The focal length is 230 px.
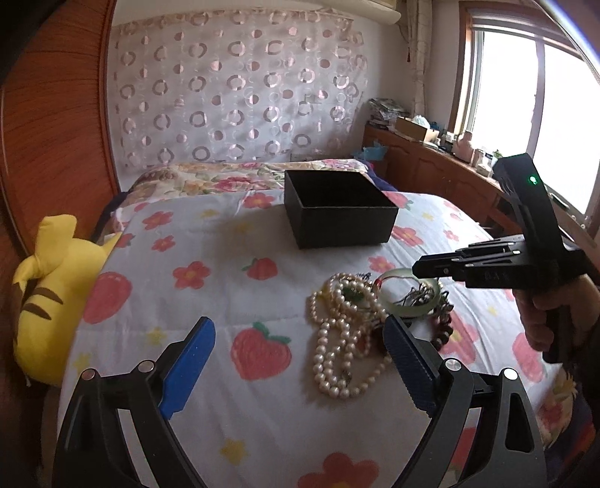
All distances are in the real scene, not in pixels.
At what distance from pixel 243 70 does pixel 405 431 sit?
2.16 meters

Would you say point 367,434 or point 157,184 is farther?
point 157,184

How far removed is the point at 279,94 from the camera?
1.63 meters

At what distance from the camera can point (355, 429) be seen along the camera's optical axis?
0.415ft

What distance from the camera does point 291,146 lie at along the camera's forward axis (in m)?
1.99

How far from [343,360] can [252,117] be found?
204.5 cm

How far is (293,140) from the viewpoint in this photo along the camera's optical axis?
1.95 m

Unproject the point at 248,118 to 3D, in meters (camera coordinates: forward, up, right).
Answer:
(1.708, 1.177, -0.440)

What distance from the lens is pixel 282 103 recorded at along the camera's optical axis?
5.567ft

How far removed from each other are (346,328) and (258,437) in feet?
0.37

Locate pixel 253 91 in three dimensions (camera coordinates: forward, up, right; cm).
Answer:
(155.7, 137.7, -38.8)

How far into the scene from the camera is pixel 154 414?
44 millimetres

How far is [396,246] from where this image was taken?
0.30 meters

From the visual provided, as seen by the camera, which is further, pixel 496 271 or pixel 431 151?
pixel 431 151

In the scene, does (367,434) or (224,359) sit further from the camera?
(224,359)

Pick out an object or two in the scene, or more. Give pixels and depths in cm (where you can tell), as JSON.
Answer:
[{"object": "yellow striped plush toy", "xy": [53, 285]}, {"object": "low wooden cabinet", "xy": [431, 169], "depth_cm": 140.3}, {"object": "white curtain", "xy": [233, 98], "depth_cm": 154.3}, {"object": "window", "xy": [533, 98]}, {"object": "bed", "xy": [263, 240], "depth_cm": 28.8}]

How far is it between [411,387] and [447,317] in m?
0.15

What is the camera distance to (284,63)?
1.45 meters
